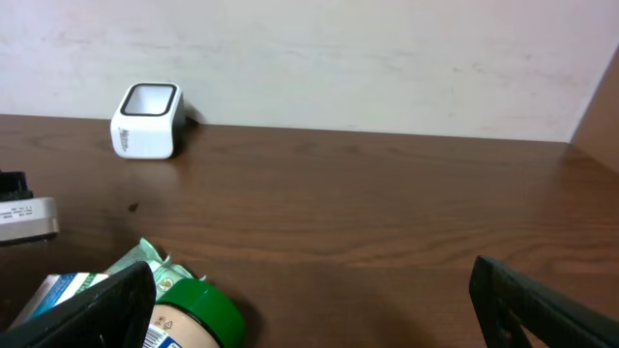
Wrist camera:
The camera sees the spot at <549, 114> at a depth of 23.2 inches.
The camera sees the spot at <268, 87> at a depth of 22.2 inches.
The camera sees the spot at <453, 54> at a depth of 21.1 inches.
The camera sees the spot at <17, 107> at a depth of 23.0 inches.
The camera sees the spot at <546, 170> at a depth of 20.3 inches.
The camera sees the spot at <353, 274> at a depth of 12.2 inches.
